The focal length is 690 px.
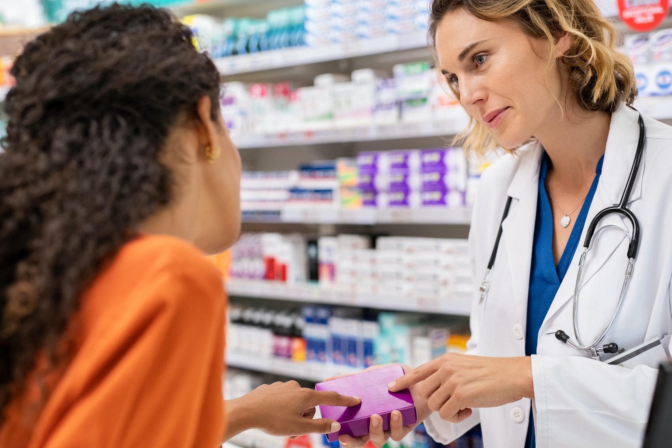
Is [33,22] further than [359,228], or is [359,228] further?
[33,22]

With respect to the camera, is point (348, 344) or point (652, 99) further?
point (348, 344)

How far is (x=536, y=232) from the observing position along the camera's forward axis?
1783mm

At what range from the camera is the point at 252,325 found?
164 inches

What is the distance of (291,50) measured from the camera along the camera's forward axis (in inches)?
146

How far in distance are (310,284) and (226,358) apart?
0.91m

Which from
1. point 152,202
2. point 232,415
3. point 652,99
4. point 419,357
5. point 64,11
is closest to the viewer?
point 152,202

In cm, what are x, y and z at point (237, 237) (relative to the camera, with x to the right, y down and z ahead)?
(-16, 2, 112)

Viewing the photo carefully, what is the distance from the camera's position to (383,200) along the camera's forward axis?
11.1 feet

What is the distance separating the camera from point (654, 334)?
1.45 meters

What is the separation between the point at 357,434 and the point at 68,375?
937 millimetres

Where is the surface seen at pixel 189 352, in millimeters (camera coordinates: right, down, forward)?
(-163, 143, 780)

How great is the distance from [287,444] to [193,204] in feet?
10.5

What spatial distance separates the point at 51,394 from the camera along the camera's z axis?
772 millimetres

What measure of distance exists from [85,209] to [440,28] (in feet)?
3.86

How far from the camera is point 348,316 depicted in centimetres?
372

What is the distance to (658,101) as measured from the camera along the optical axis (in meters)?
2.40

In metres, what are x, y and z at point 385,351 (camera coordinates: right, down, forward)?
(0.25, 0.63, 3.42)

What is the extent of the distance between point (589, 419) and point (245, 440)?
10.3ft

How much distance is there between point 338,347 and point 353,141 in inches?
49.7

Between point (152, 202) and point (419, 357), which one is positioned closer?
point (152, 202)

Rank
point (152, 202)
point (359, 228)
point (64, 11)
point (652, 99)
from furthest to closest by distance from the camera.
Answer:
point (64, 11), point (359, 228), point (652, 99), point (152, 202)

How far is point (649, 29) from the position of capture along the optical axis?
240 centimetres
